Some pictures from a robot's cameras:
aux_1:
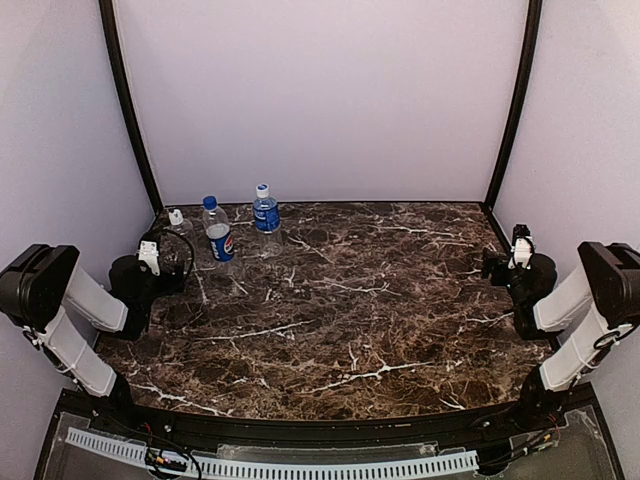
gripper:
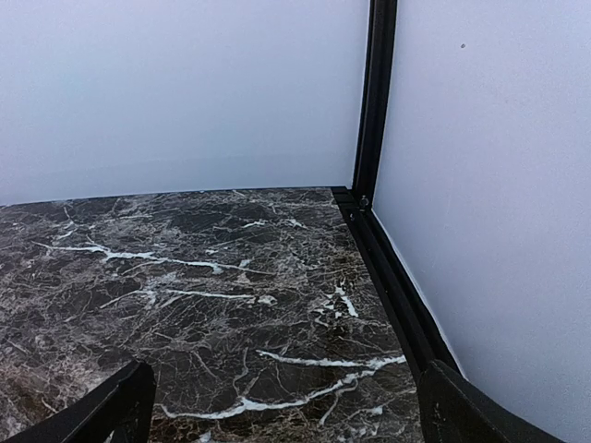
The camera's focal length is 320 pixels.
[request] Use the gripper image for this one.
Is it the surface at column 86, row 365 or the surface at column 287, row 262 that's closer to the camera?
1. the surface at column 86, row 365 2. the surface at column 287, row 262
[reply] 1
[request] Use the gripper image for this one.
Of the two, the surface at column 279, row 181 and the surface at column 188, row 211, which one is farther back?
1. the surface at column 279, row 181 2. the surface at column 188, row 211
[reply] 1
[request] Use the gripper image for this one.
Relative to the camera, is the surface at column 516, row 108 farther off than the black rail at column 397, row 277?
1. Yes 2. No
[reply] 2
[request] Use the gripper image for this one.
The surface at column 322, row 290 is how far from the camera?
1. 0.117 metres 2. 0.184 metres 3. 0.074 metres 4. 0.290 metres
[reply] 4
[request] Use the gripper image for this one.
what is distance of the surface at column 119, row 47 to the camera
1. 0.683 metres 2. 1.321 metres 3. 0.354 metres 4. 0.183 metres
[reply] 3
